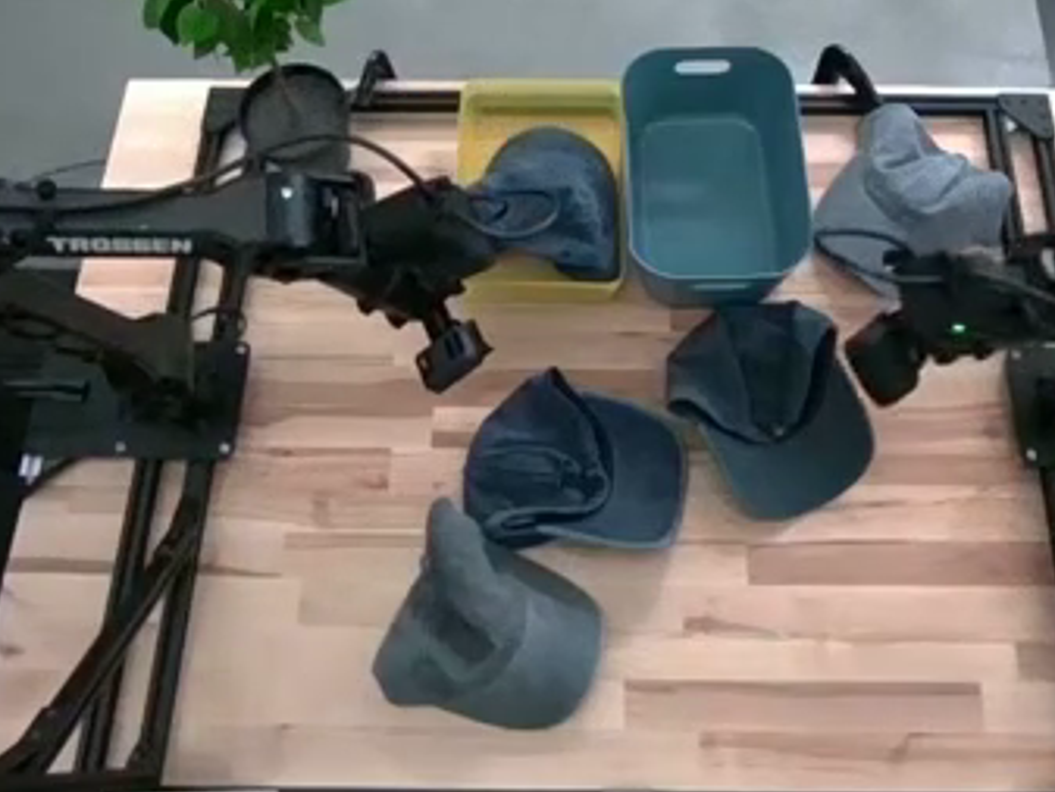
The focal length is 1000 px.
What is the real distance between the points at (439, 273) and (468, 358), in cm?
7.4
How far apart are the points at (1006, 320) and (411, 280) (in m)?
0.46
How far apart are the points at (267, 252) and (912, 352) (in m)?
0.52
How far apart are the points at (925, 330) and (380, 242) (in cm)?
45.0
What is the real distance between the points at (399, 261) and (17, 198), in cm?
25.8
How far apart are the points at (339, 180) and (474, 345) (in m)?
0.17
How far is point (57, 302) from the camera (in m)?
0.80
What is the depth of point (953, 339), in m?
0.81
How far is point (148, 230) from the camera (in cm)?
68.7
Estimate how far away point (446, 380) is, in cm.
82.8
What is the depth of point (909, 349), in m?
0.83
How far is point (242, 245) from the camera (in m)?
0.70
